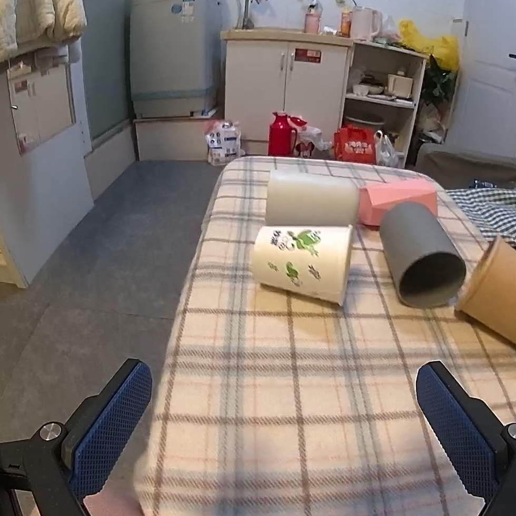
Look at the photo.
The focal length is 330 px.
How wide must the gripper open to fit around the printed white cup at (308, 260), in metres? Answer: 0.058
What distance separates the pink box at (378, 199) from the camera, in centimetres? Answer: 37.8
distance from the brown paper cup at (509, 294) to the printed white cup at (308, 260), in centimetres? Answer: 18.5
